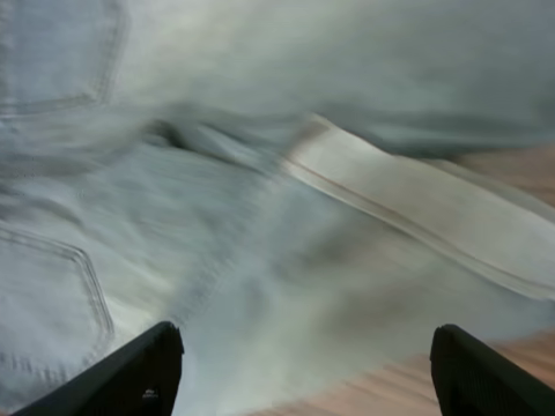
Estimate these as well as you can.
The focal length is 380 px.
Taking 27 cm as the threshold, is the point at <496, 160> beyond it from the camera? no
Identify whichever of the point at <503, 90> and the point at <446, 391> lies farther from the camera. the point at <503, 90>
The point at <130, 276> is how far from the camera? 28.9 cm
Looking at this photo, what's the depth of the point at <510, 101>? 18.4 cm
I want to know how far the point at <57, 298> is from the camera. 32.1 cm
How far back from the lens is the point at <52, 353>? 32.9 cm
